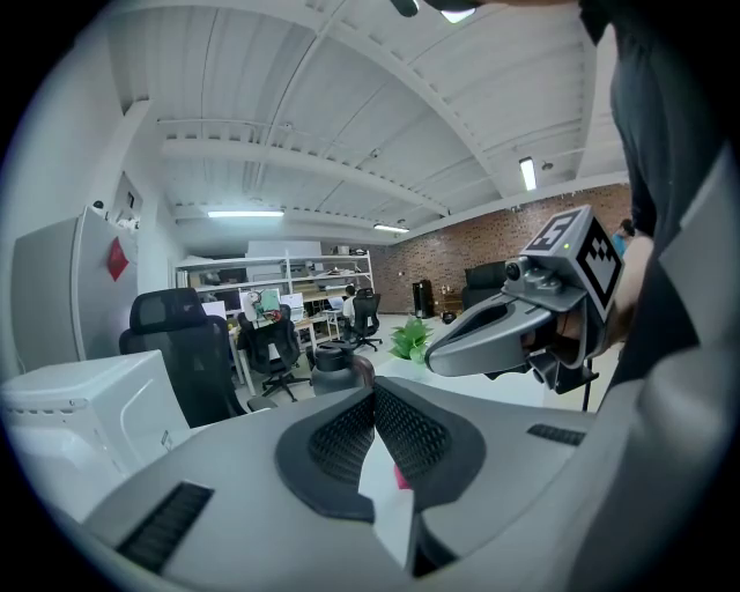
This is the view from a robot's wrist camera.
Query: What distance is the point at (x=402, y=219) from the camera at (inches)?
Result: About 184.0 inches from the camera.
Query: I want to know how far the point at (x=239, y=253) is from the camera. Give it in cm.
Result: Estimated at 380.0 centimetres.
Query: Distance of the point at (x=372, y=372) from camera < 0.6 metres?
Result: Yes
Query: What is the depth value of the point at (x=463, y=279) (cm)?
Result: 435.2 centimetres from the camera.
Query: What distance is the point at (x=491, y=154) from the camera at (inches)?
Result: I'd estimate 77.4 inches.
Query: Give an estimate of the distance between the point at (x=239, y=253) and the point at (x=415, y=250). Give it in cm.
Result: My estimate is 491.5 centimetres.
